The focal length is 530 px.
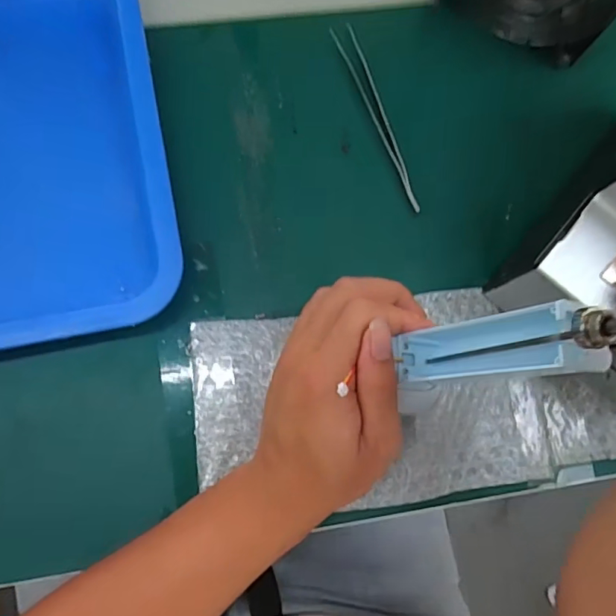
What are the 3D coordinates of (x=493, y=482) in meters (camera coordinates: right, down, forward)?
(0.116, 0.110, 0.335)

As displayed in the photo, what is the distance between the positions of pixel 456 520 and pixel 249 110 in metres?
0.426

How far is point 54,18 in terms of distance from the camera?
0.382 meters

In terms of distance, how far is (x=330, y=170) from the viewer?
362 mm

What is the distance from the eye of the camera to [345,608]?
0.430m

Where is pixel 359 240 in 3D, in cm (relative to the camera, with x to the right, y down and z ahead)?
(3.5, -4.5, 35.8)

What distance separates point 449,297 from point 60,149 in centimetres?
31.7

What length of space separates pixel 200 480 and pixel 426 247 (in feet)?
0.680

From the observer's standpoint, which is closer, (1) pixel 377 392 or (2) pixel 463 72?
(1) pixel 377 392

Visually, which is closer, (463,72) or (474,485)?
(474,485)

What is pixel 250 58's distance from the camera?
1.207 feet

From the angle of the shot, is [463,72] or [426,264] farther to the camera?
[463,72]

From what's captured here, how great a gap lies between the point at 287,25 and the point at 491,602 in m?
0.536

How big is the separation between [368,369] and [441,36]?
0.946 feet

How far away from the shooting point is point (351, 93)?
37.1cm

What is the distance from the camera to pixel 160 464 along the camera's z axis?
0.324m

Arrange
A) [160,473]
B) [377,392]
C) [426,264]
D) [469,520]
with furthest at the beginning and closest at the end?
[469,520], [426,264], [160,473], [377,392]

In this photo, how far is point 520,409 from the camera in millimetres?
343

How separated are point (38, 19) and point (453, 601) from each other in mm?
583

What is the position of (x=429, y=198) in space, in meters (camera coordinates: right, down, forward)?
(0.083, -0.074, 0.363)

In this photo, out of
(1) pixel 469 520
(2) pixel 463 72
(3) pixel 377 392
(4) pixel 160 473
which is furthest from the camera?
(1) pixel 469 520

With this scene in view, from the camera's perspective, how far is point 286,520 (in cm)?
27.3

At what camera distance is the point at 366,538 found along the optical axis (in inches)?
18.48
